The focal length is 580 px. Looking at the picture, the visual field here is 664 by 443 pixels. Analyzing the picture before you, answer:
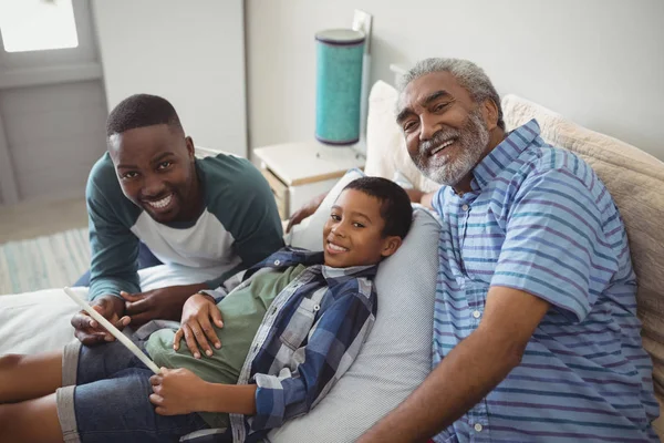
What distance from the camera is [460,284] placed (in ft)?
4.14

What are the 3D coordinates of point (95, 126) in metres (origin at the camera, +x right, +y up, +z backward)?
(-1.39, 0.56, -3.42)

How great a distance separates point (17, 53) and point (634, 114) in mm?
2978

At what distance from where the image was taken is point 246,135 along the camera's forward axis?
354cm

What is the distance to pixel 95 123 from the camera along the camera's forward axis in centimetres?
341

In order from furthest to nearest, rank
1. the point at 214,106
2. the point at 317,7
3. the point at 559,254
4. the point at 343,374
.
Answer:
1. the point at 214,106
2. the point at 317,7
3. the point at 343,374
4. the point at 559,254

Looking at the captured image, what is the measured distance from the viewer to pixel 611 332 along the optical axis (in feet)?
3.75

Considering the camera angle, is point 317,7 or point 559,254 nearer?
point 559,254

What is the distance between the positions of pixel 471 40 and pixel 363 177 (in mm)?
670

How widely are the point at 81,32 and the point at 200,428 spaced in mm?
2679

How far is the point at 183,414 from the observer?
119cm

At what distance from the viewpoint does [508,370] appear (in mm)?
1021

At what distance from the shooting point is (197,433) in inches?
46.7

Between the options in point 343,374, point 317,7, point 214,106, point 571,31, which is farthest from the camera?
point 214,106

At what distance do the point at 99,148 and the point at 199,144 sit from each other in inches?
25.1

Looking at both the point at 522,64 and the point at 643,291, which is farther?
the point at 522,64

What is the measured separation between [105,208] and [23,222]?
1.88m

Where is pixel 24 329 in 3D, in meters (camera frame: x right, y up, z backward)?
(-0.80, -0.28, -1.50)

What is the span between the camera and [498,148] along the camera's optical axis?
123 cm

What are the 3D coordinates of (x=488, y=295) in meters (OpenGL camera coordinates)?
(0.28, -0.13, -1.05)

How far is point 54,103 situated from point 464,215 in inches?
109

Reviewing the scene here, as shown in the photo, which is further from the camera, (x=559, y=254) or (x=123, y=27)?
(x=123, y=27)

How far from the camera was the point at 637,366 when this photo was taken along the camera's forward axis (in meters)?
1.16
